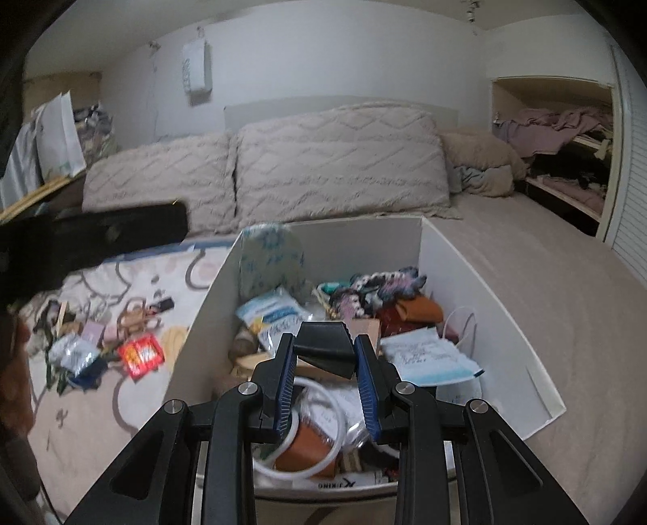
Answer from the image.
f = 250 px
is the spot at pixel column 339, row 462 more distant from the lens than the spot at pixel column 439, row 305 No.
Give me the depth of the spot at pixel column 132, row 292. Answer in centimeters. The distance between the lens and the spot at pixel column 132, row 292 is 40.6 centimeters.
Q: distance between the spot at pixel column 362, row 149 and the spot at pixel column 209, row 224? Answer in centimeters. The vector from the spot at pixel column 362, row 149 to the spot at pixel column 209, row 224 has a length of 49.8 centimeters.
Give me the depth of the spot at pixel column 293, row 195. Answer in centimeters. The z-distance from the camera to the spot at pixel column 293, row 195 is 66.6 centimeters.
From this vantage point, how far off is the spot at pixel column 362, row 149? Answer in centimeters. The distance between the lens and the spot at pixel column 362, row 149 is 66.8 centimeters.
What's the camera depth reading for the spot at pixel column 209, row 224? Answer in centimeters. The spot at pixel column 209, row 224 is at a depth of 65.1 centimeters.
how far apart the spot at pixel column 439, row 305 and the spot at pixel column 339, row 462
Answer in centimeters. The distance separating the spot at pixel column 439, row 305 and the spot at pixel column 339, row 462 is roughly 20.0 centimeters.
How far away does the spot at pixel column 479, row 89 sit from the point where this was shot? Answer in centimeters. In this image, the depth of the spot at pixel column 479, row 89 is roughly 85.4 centimeters.
